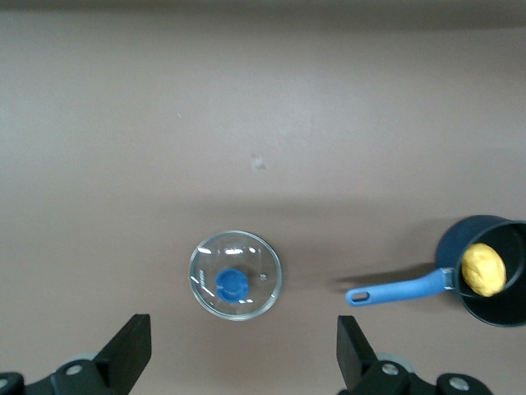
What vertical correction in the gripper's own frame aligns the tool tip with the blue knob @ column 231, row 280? 4.1 inches down
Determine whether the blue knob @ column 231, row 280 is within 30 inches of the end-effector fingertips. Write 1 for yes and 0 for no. 1
